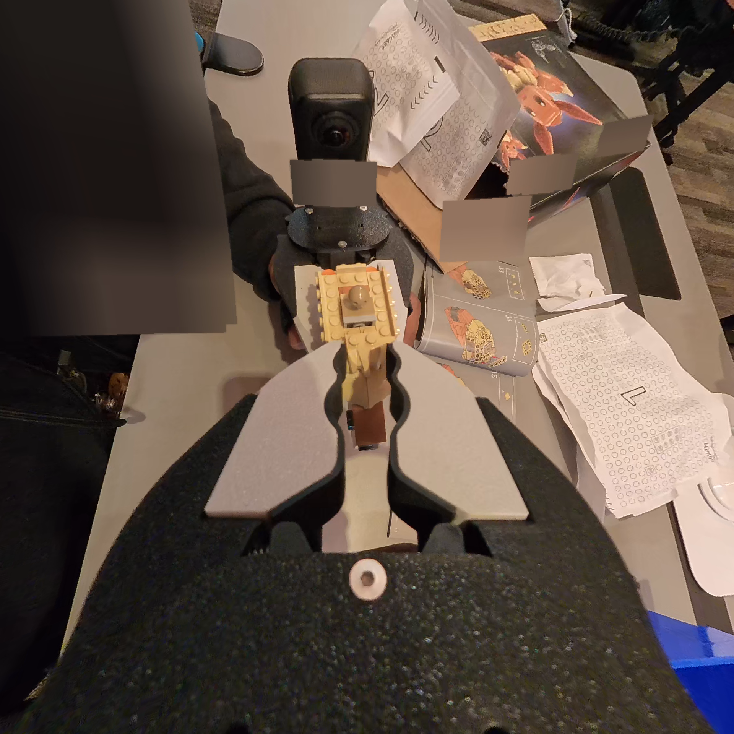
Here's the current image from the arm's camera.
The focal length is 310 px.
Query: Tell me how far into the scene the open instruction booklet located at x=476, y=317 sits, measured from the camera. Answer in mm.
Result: approximately 327 mm
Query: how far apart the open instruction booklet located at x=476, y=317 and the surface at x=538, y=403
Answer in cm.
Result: approximately 12.6 cm
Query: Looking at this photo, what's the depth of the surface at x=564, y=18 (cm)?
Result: approximately 228.8 cm
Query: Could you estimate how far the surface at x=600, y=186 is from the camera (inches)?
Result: approximately 17.4 in
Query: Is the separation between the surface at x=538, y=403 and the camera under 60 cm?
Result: yes
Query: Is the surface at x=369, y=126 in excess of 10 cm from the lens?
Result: yes
